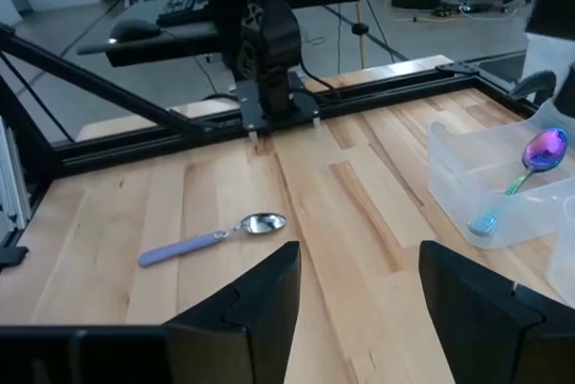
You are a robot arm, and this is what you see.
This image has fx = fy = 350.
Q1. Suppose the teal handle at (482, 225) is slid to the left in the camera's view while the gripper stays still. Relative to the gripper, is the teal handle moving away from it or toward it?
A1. toward it

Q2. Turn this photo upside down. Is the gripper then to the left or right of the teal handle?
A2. right

